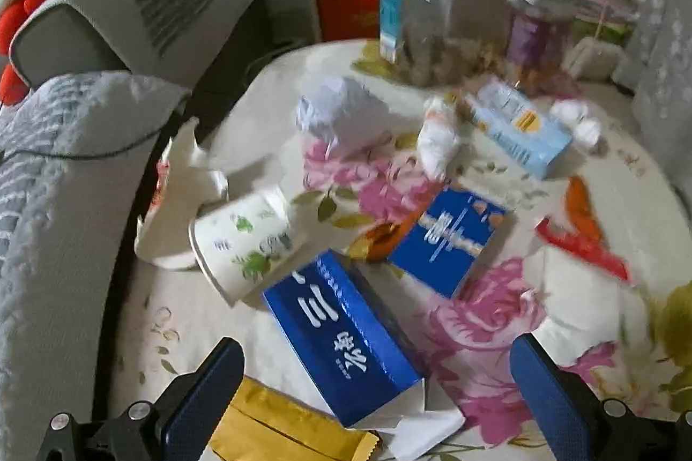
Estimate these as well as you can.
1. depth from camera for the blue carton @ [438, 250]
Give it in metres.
0.247 m
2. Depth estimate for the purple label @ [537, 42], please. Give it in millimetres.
287 mm
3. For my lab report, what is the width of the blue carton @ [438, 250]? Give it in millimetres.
55 mm
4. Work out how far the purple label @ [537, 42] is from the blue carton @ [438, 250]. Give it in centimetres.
27.2 cm
